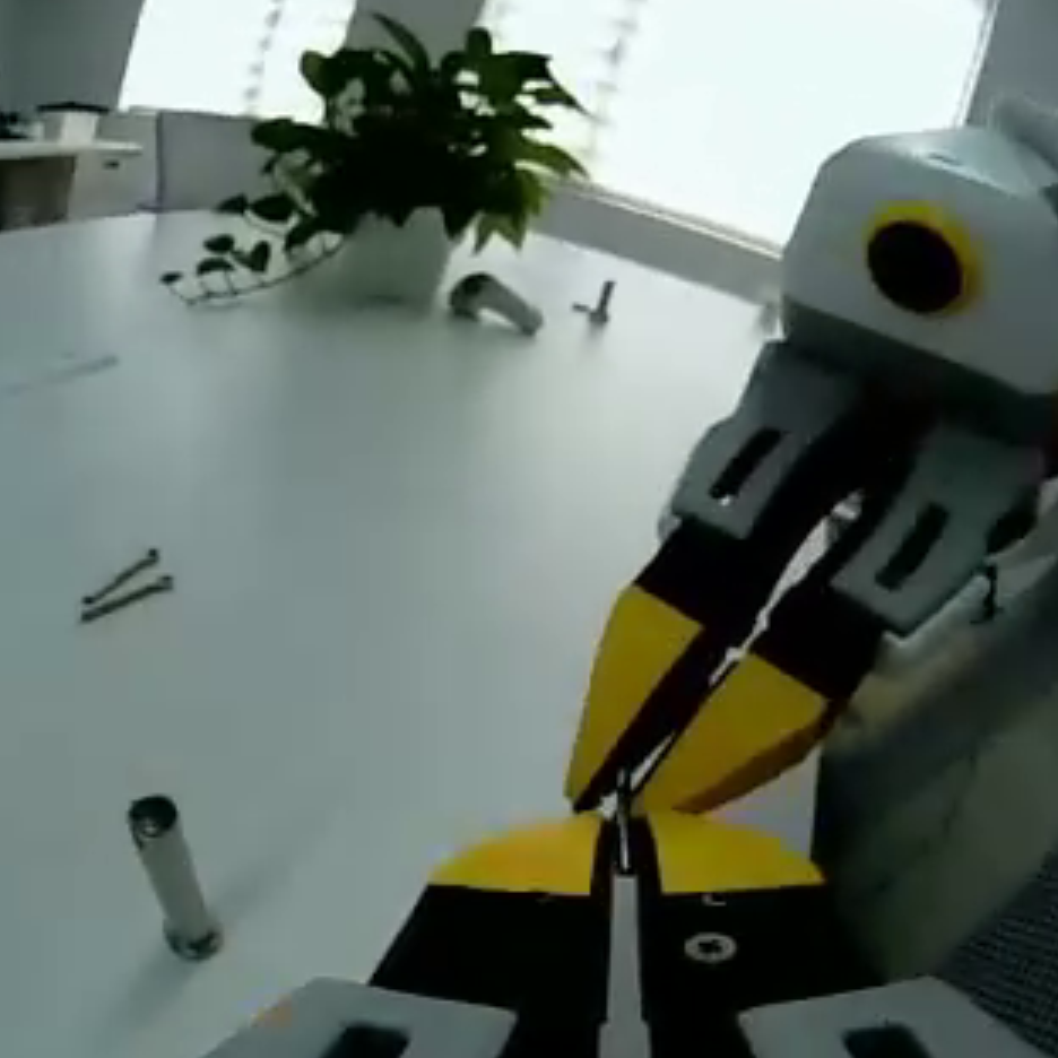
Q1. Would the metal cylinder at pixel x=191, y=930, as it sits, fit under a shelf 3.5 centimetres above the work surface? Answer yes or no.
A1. No.

